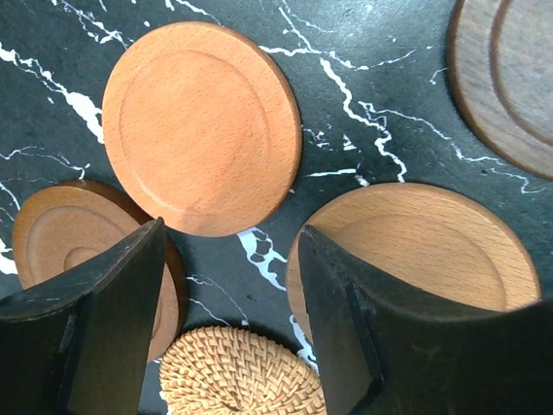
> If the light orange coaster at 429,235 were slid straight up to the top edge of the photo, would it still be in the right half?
yes
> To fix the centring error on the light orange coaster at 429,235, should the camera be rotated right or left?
right
